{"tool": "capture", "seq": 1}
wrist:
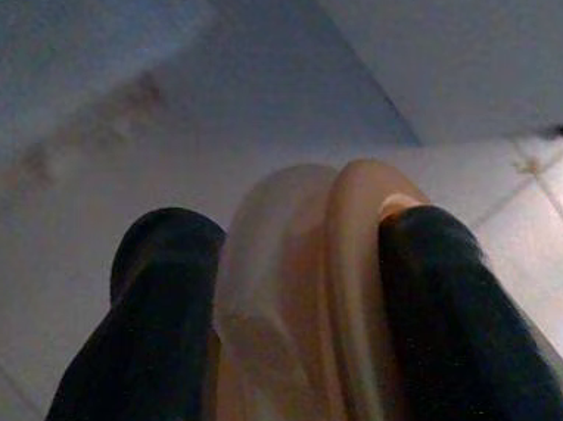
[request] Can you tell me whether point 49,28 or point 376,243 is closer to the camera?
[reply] Point 376,243
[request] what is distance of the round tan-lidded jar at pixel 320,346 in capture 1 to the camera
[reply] 69 millimeters
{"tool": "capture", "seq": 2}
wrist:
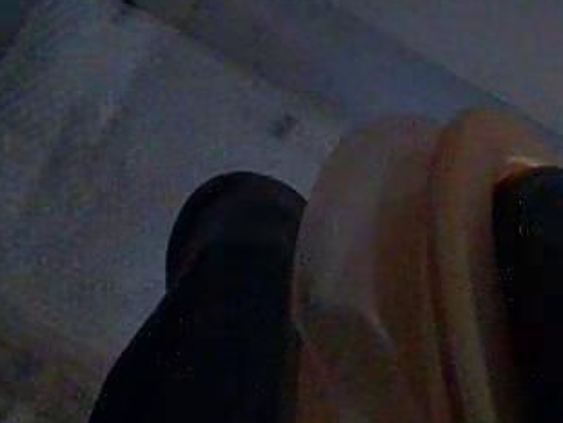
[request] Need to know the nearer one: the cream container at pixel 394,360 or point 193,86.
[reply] The cream container at pixel 394,360
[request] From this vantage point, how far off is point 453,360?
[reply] 65 millimeters
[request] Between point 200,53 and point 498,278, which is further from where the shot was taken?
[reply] Point 200,53
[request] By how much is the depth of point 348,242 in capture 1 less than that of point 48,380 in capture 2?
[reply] 590 millimeters
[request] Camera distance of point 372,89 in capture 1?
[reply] 645 millimeters
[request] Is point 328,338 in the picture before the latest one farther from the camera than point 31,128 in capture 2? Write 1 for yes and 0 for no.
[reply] 0
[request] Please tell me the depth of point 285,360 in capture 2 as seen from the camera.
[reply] 64 millimeters
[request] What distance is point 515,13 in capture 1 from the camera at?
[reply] 373 millimeters
